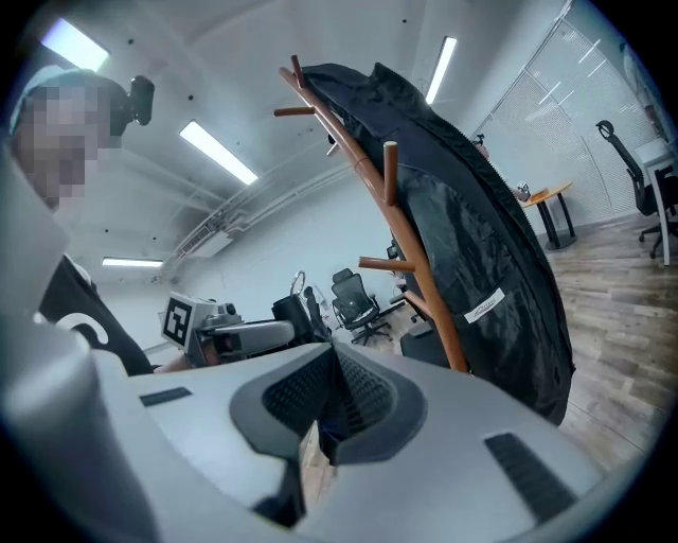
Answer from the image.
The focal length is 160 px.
Is the surface at (327, 221) nearer to the camera than the surface at (458, 311), or the other way round? Looks like the surface at (458, 311).
Is the separation between the surface at (295, 227) and the camera under 500cm? yes
Please report the distance between the lens and the surface at (252, 207). Give it in centimetres. Roughly 296cm from the viewpoint.
